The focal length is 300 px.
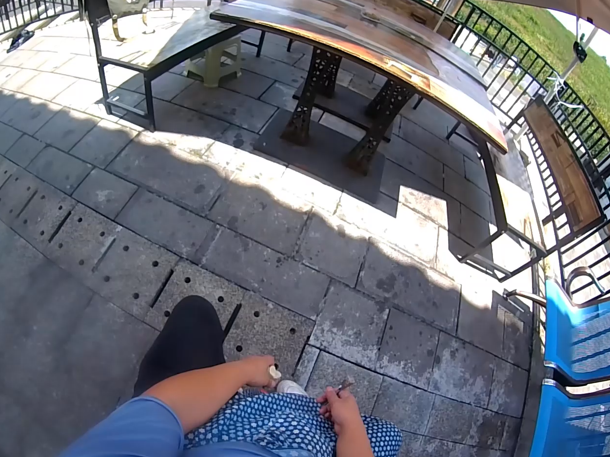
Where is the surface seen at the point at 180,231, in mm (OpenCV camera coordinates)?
(-537, 6, 1223)

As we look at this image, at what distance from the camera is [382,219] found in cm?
163.0

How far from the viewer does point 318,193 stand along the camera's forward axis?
5.192 ft

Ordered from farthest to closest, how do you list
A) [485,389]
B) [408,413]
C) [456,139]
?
[456,139], [485,389], [408,413]

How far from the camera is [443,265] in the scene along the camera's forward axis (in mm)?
1646

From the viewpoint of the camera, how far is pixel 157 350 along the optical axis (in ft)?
1.75

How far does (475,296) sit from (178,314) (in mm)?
1723

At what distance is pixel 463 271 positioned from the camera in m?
1.70

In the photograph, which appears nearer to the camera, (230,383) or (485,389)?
(230,383)

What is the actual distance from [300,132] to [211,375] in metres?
1.42

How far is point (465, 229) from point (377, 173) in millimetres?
769

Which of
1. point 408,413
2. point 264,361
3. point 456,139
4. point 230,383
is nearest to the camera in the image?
point 230,383

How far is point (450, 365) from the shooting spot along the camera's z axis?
52.29 inches

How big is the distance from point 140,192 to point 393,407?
152.5 cm

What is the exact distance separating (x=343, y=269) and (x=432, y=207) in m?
0.92

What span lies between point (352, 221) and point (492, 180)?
94.1 centimetres

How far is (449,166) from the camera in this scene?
2287mm

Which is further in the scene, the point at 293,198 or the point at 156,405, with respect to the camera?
the point at 293,198

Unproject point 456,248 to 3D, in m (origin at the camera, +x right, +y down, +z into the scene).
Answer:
(0.978, 0.111, 1.767)

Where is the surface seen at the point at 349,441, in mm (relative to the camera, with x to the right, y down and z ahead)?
(93, 398, 458)

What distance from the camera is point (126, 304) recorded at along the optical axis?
98.3 centimetres

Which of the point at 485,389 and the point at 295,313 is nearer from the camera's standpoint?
the point at 295,313

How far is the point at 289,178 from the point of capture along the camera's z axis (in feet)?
5.16
